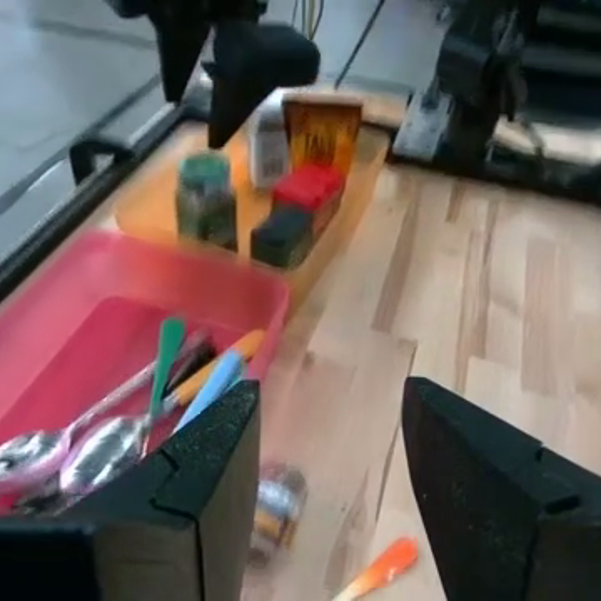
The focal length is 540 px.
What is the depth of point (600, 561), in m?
0.050
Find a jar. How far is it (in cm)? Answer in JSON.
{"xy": [204, 197], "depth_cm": 45.3}
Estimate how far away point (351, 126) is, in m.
0.531
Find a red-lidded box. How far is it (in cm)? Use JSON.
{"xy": [306, 189], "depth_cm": 47.9}
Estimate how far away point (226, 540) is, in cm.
7.2
